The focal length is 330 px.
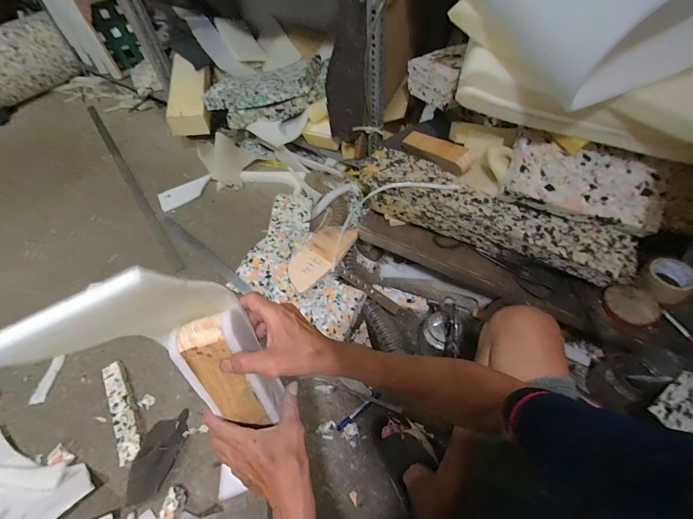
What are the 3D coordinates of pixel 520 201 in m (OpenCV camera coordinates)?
(0.410, -0.136, 0.782)

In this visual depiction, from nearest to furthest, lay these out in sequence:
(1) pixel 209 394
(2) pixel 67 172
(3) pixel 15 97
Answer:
(1) pixel 209 394, (2) pixel 67 172, (3) pixel 15 97

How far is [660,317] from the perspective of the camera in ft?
2.41

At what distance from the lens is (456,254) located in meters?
0.91

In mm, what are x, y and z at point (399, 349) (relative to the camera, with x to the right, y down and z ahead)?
(142, 242, 894)

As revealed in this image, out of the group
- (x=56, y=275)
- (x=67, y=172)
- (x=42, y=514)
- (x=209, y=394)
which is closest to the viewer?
(x=209, y=394)

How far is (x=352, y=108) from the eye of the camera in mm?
1073

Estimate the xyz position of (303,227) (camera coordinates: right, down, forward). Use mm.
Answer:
(-152, -113, 1169)

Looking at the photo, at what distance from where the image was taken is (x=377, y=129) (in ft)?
3.70

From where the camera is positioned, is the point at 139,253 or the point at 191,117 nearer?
the point at 139,253

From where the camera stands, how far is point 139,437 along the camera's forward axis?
2.636ft

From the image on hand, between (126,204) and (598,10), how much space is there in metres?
1.59

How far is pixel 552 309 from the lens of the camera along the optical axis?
2.628 feet

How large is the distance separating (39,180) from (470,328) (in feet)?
6.49

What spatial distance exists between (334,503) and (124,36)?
2535mm

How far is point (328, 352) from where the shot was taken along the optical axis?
375 mm

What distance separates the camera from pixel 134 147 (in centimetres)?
166.4

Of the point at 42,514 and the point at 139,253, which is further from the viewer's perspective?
the point at 139,253

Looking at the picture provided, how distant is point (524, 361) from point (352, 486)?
1.552 ft

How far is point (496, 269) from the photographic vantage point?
2.817ft

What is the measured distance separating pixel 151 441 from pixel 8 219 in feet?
4.16

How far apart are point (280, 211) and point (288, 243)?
0.495ft

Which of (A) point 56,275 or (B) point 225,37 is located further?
(B) point 225,37
